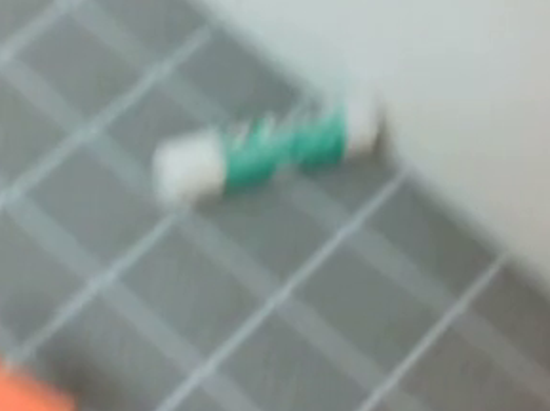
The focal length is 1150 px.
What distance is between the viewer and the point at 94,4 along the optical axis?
46.4 centimetres

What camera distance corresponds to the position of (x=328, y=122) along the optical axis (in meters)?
0.437

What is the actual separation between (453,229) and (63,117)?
0.151 meters

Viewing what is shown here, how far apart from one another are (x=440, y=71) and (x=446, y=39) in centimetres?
1.4

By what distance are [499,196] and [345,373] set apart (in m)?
0.085

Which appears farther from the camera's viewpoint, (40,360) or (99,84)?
(99,84)

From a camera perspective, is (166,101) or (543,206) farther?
(166,101)

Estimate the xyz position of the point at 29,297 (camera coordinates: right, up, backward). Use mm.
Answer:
(-85, -32, -393)

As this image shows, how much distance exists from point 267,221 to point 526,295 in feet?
0.315

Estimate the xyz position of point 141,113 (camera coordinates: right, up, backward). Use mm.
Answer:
(-51, 35, -438)

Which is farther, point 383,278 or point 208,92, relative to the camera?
point 208,92

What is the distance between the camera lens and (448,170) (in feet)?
1.390

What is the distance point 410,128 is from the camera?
423 millimetres

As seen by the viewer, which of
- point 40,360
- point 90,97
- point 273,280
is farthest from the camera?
point 90,97

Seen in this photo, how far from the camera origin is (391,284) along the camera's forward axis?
1.353ft

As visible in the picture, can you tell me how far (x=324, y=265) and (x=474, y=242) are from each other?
5.7cm

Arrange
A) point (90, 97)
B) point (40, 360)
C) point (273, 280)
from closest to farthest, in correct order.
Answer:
1. point (40, 360)
2. point (273, 280)
3. point (90, 97)

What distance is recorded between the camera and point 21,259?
40.0 cm

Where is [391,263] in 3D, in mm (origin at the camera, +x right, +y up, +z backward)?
(42, -21, -417)

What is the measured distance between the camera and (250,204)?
1.390 feet

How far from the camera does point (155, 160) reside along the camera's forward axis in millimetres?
426

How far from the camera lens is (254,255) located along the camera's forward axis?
1.352 ft

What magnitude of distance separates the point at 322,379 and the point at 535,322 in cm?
8.0
